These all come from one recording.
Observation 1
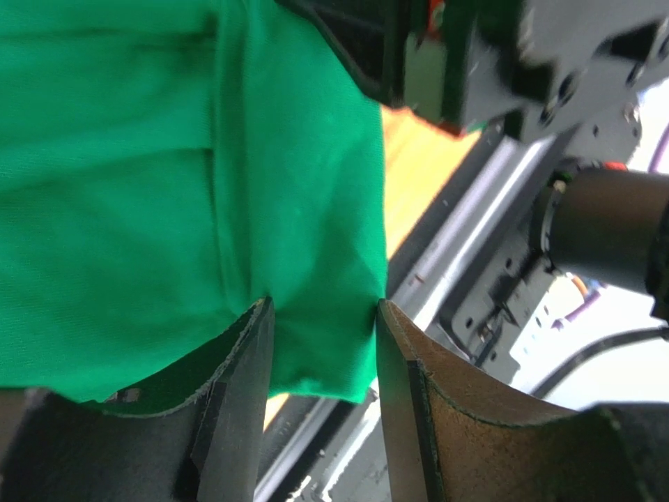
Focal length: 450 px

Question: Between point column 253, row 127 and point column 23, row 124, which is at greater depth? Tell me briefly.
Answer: Point column 253, row 127 is further away.

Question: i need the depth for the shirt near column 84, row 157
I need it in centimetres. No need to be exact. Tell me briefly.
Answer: Maybe 12 centimeters.

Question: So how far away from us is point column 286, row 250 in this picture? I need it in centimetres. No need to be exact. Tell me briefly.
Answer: Roughly 14 centimeters.

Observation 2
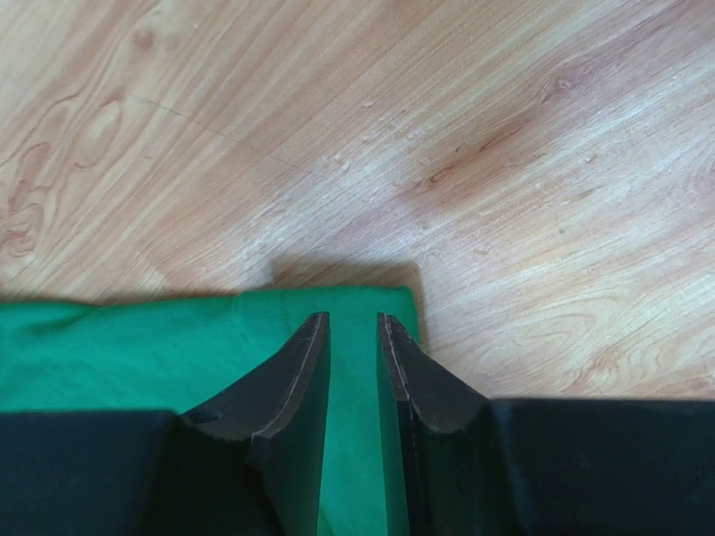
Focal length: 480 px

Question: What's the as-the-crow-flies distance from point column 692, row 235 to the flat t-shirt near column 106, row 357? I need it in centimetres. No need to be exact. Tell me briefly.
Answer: About 29 centimeters, straight-line.

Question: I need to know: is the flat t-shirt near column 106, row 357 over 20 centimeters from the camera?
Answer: yes

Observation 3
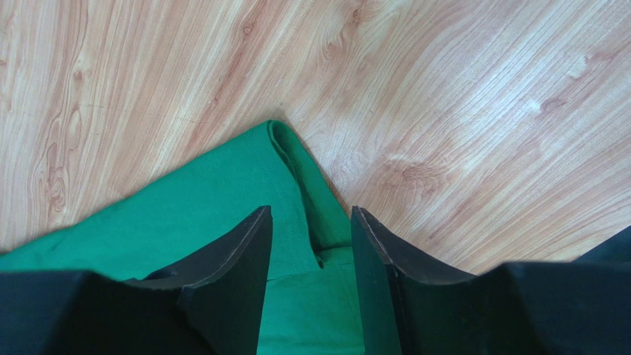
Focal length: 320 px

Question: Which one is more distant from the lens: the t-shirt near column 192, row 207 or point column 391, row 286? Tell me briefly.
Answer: The t-shirt near column 192, row 207 is the more distant one.

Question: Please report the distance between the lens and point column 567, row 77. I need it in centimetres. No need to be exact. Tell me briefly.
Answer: Roughly 17 centimeters.

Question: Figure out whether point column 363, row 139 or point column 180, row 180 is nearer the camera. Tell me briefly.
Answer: Point column 363, row 139, by the look of it.

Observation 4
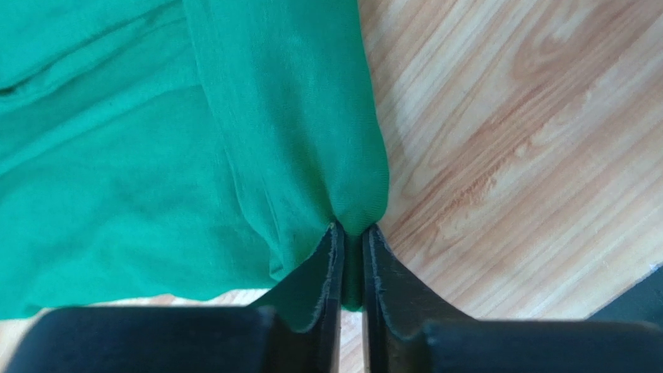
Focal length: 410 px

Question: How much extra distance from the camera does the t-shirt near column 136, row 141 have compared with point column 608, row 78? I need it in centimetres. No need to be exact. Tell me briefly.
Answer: Depth difference is 6 centimeters.

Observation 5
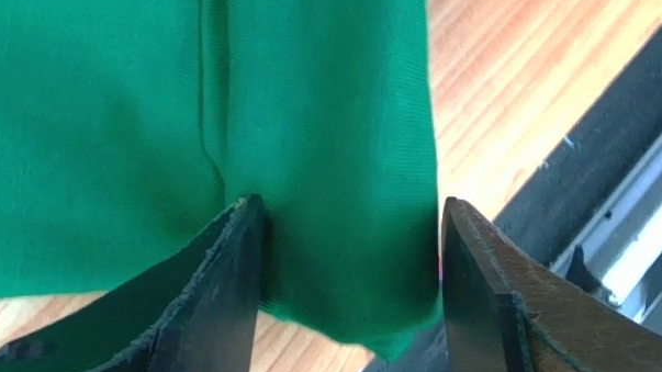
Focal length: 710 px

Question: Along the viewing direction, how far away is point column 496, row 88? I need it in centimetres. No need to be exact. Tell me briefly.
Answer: Maybe 18 centimeters.

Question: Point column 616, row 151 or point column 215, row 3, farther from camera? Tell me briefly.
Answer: point column 616, row 151

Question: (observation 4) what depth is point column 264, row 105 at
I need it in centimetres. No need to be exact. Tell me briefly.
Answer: Approximately 15 centimeters.

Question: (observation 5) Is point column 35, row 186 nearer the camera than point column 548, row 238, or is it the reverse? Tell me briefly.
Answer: Point column 35, row 186, it seems.

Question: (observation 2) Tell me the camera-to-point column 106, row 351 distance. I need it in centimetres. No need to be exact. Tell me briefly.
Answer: It's roughly 27 centimeters from the lens.

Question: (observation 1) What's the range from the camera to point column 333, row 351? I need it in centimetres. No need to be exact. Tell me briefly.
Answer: Point column 333, row 351 sits about 15 centimeters away.

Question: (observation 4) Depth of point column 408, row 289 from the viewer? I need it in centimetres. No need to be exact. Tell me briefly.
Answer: About 9 centimeters from the camera.

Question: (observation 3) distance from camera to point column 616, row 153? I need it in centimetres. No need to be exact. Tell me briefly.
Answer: Depth: 17 centimeters.

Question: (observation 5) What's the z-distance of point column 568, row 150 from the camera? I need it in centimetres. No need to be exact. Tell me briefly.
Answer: Roughly 21 centimeters.

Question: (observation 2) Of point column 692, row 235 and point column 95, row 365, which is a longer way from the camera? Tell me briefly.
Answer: Point column 95, row 365.

